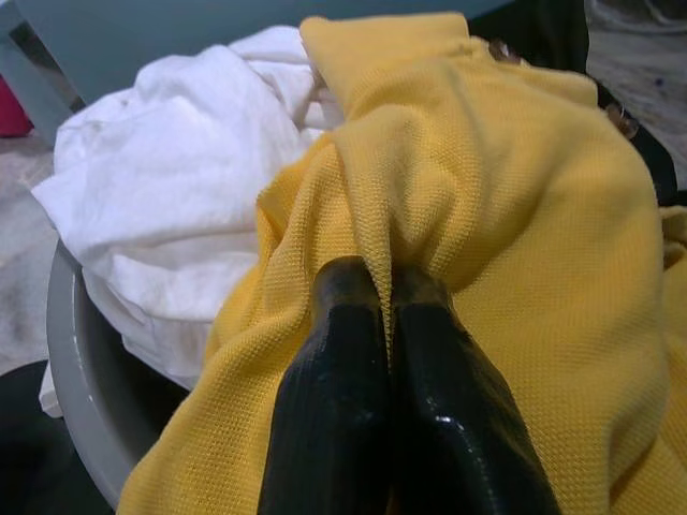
- Could you check if the spot at pixel (176,374) is closer to the camera than 30 cm? (yes/no)
- Yes
- From where the camera stands, is the spot at pixel (78,374) or the spot at pixel (545,382) closer?
- The spot at pixel (545,382)
- I'm checking: the spot at pixel (111,49) further than 22 cm from the camera? (yes/no)
- Yes
- The spot at pixel (397,77) — depth, in centimetres?
- 12.2 cm
- What's the z-distance of the spot at pixel (135,113) from the camera, in centimetres?
- 19.8 cm
- Report the point-to-point distance between the spot at pixel (111,49) and the spot at pixel (135,113). In centimetres, please.
- 11.0 cm
